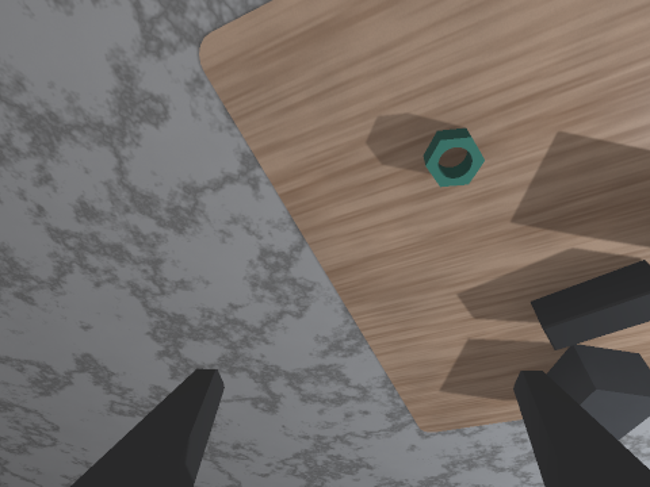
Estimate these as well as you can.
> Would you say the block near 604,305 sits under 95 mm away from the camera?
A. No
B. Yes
A
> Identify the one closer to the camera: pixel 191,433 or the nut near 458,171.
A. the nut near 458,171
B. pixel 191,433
B
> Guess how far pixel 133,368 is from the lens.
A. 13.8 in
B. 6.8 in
A
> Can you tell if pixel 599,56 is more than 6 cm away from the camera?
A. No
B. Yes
B
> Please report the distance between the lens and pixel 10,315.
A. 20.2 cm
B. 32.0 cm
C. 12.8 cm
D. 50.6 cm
B
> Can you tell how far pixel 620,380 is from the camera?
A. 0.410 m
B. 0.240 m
B
